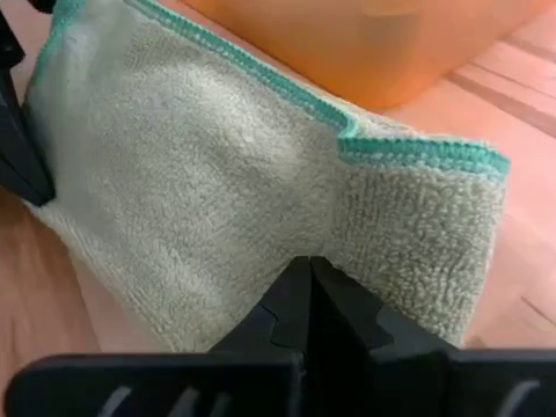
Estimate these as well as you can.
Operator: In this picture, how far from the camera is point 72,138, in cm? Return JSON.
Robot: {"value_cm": 16.0}
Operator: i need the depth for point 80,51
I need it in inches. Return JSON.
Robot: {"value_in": 6.4}
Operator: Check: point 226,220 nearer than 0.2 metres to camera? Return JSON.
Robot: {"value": true}
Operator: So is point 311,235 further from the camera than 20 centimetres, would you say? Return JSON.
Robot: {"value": false}
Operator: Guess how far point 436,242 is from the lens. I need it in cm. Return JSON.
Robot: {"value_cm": 8.8}
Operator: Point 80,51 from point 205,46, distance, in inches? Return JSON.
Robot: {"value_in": 2.5}
